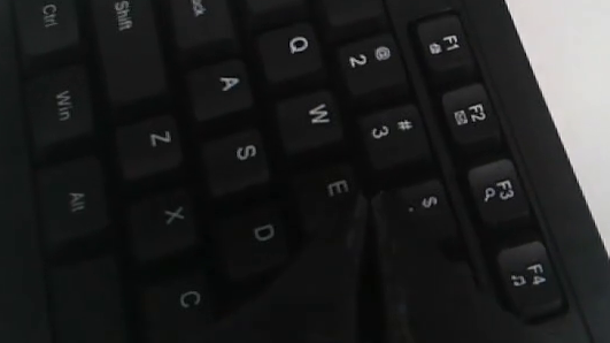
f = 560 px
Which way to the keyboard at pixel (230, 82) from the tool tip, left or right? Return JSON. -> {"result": "left"}
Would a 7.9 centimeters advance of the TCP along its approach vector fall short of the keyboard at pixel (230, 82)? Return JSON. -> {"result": false}
